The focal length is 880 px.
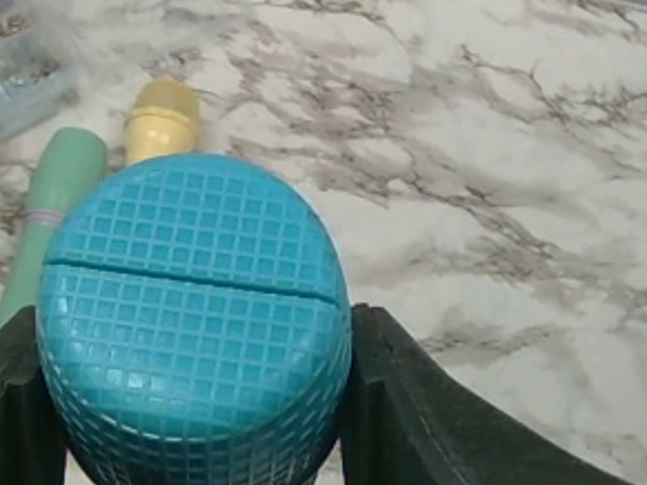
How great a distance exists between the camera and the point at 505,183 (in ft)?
1.968

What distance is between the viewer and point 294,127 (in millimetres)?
602

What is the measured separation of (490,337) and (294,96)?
211mm

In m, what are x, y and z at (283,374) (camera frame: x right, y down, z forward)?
(-0.005, 0.016, 0.108)

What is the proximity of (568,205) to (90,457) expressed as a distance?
20.62 inches

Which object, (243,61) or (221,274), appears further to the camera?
(243,61)

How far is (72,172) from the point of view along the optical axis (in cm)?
52.4

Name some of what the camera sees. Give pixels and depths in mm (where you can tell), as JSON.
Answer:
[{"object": "blue microphone", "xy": [190, 330], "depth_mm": 109}, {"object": "green microphone", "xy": [45, 212]}]

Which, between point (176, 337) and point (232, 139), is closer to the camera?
point (176, 337)

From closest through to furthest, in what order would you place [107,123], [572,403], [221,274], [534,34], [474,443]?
1. [474,443]
2. [221,274]
3. [572,403]
4. [107,123]
5. [534,34]

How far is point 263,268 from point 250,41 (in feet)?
1.766

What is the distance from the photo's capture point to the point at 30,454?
0.340 feet

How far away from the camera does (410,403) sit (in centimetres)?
9.8

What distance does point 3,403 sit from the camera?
0.097 m

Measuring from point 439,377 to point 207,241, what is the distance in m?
0.035

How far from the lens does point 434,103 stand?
0.623 metres

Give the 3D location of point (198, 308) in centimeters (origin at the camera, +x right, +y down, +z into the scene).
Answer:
(-1.6, 0.8, 11.0)

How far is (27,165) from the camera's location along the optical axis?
22.23 inches
